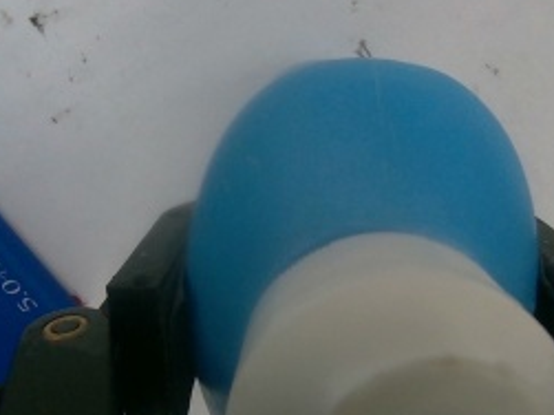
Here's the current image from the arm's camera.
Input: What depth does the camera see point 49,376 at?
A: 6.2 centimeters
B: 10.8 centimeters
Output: A
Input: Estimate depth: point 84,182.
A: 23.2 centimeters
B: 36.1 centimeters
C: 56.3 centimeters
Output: A
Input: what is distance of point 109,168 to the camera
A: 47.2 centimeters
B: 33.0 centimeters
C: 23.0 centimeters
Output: C
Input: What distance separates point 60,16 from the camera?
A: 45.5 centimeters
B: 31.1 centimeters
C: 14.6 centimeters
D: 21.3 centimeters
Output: D
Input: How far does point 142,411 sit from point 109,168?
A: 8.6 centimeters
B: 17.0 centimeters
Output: B
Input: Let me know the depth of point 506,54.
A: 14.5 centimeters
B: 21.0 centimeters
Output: B
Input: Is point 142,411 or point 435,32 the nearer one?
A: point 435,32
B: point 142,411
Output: B
